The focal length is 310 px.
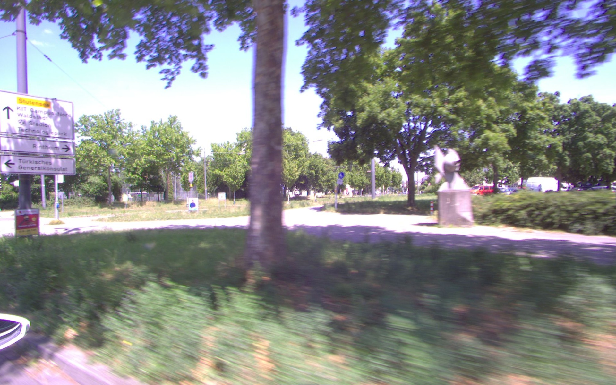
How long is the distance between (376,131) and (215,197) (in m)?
44.9

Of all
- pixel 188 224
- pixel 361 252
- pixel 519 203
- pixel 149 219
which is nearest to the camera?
pixel 361 252

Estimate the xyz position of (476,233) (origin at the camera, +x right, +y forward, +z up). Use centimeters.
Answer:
(589, 1100, -119)

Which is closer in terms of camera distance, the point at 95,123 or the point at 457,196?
the point at 457,196

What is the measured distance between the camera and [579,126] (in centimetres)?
2650

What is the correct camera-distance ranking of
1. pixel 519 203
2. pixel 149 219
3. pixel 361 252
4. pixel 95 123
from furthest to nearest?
pixel 95 123
pixel 149 219
pixel 519 203
pixel 361 252

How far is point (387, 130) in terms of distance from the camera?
19.7 metres

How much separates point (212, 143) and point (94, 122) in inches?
738

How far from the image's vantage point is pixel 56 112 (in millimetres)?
11173

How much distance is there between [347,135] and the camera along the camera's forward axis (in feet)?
73.6

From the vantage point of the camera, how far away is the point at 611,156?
26020 mm

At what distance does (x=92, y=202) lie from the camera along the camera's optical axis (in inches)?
1965

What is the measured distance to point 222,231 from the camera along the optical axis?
12868 millimetres

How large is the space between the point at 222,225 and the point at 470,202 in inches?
466

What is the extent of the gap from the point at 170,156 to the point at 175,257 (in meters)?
46.0

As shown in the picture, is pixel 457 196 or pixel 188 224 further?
pixel 188 224

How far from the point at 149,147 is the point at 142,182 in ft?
29.9

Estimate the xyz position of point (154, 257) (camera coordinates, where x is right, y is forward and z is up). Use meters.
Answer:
(-3.43, 7.04, -1.28)

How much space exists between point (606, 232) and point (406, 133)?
52.9ft

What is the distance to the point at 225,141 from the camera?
60.7 m

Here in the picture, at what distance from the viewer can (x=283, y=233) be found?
16.4 ft

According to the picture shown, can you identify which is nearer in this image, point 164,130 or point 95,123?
point 95,123

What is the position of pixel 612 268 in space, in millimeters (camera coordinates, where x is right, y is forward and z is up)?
(5245, 5431, -1158)
